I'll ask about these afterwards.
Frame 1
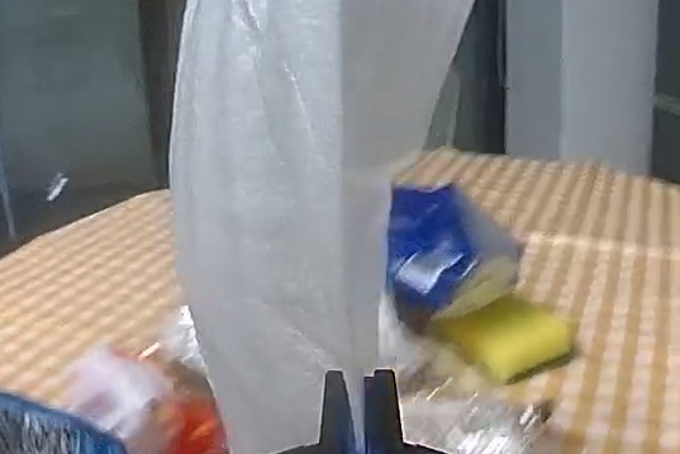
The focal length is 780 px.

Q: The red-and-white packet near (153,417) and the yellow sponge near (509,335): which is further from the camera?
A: the yellow sponge
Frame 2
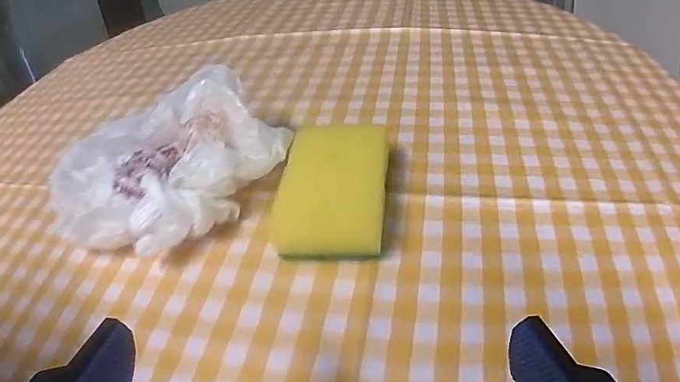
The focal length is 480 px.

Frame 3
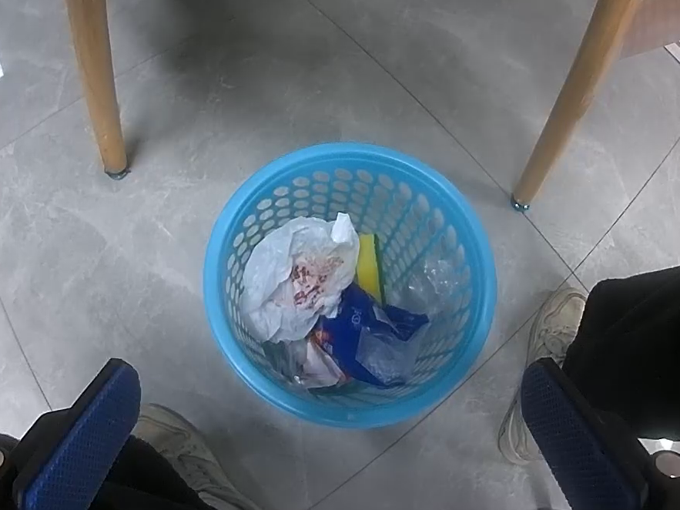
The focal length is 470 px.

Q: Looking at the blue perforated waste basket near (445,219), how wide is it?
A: 26.5 centimeters
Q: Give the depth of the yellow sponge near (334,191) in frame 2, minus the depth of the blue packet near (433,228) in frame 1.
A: -20.9 centimeters
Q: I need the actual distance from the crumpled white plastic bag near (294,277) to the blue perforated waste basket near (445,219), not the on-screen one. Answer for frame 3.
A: 16.6 centimeters
